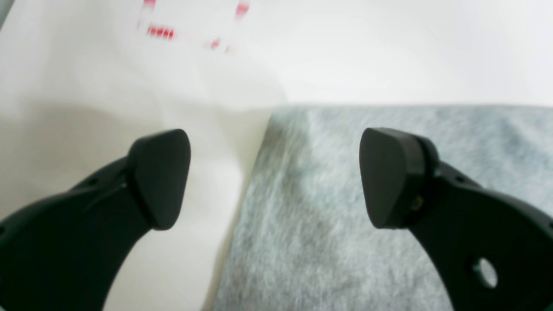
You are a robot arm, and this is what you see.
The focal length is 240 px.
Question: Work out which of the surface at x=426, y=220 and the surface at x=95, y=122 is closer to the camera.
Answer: surface at x=426, y=220

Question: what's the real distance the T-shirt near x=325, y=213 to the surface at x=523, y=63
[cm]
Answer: 19.8

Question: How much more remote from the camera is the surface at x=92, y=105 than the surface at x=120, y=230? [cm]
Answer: 12.2

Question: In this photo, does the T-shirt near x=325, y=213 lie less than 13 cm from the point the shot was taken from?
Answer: no

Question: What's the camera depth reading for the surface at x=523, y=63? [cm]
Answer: 18.2

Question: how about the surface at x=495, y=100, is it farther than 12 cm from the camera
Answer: yes

